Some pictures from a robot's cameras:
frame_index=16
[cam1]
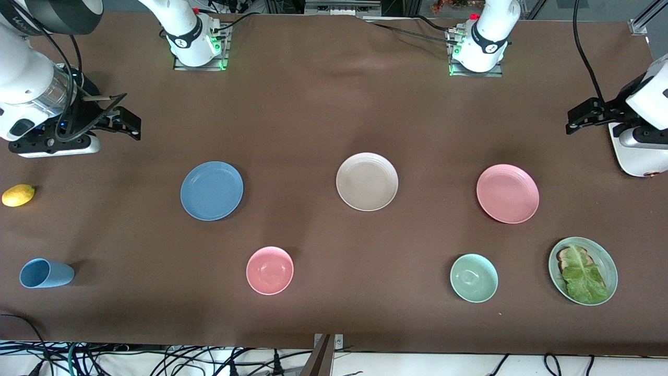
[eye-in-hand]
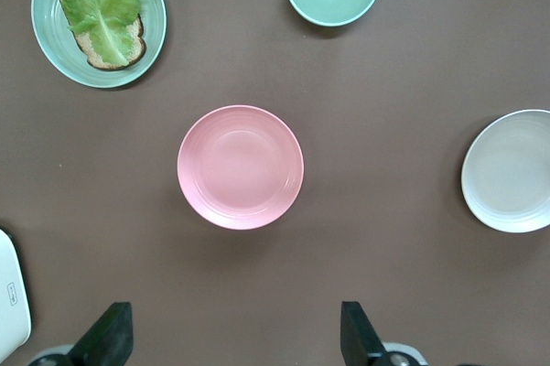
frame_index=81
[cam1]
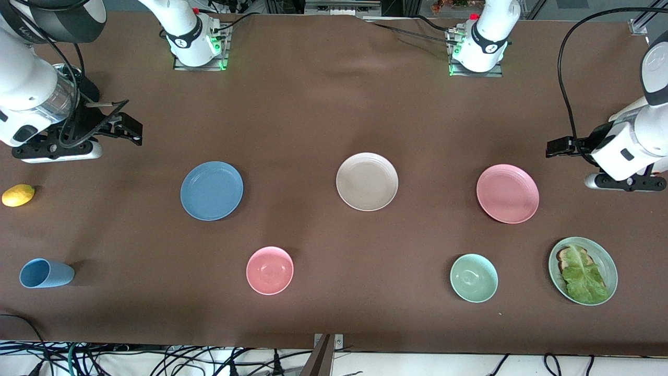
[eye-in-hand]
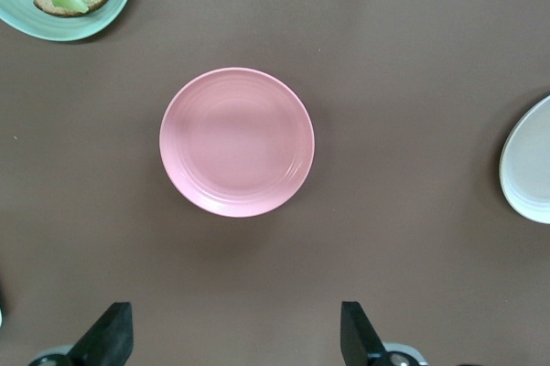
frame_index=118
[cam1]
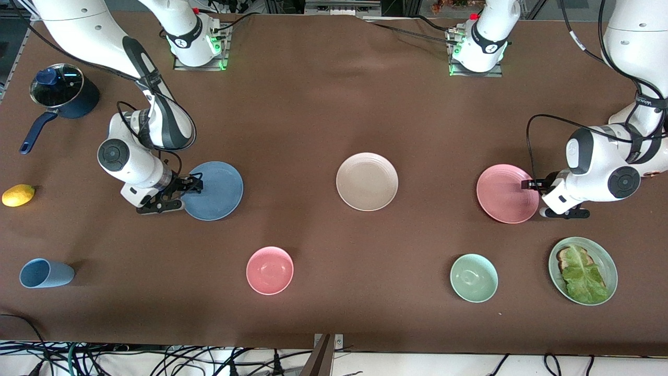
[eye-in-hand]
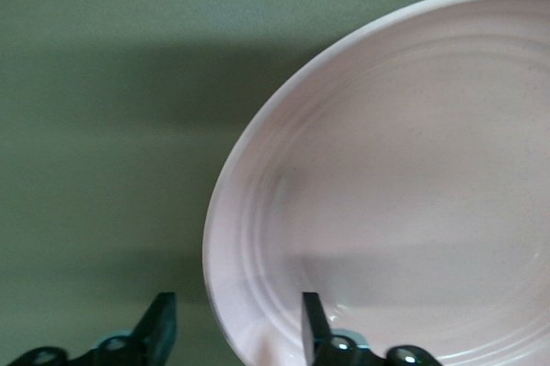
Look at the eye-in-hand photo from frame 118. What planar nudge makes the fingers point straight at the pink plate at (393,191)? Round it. 3 inches to the right; 2 inches up
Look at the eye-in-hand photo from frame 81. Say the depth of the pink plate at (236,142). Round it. 19 inches
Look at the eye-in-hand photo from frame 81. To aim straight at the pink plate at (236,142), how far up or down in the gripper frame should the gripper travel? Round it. 3 inches up
